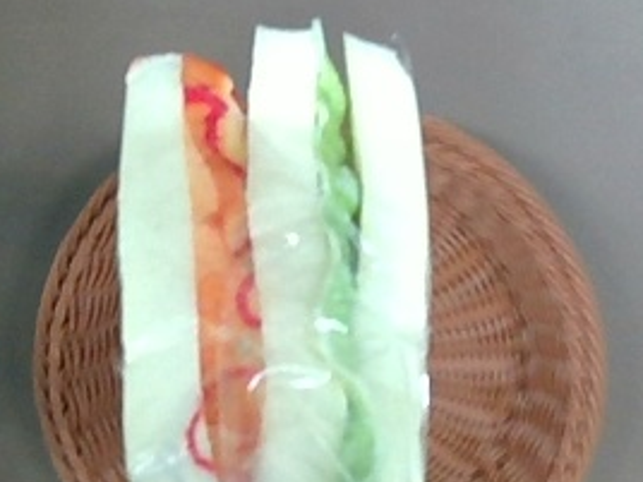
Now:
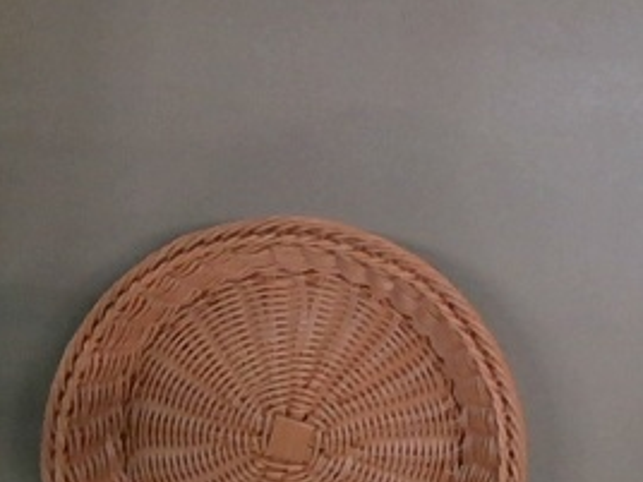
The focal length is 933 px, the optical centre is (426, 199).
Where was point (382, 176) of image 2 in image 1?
[436, 47]
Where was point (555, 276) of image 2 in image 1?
[640, 172]
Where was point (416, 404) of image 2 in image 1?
[474, 318]
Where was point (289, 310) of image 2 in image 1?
hidden
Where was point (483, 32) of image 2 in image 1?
out of view
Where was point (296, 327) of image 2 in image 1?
hidden
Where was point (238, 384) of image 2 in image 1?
hidden
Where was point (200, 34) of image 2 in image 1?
out of view
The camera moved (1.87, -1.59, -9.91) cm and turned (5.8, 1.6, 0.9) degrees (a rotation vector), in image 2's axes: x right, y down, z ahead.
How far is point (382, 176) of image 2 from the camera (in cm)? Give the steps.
In image 1: (436, 47)
Lens distortion: small
With the camera's turn undone = (436, 47) rotated by (-5.8, -1.6, -0.9) degrees = (408, 143)
Disparity in y = 143 - 176 = -33 px
Pixels from centre = 143 - 199 = -56 px
Depth = (focal length × move down - pixels from centre × move ahead) / disparity = (933 × (-1.59) - (-56) × (-9.91)) / (-33) = (-1483.47 - 554.96) / (-33) = -2038.43 / (-33) = 61.8 cm
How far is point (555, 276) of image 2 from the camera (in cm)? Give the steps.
In image 1: (640, 172)
Lens distortion: small
With the camera's turn undone = (640, 172) rotated by (-5.8, -1.6, -0.9) degrees = (613, 263)
Disparity in x = 613 - 555 = 58 px
Pixels from centre = 613 - 426 = 187 px
Depth = (focal length × move right - pixels from centre × move ahead) / disparity = (933 × 1.87 - 187 × (-9.91)) / 58 = (1744.71 - (-1853.17)) / 58 = 3597.88 / 58 = 62.0 cm
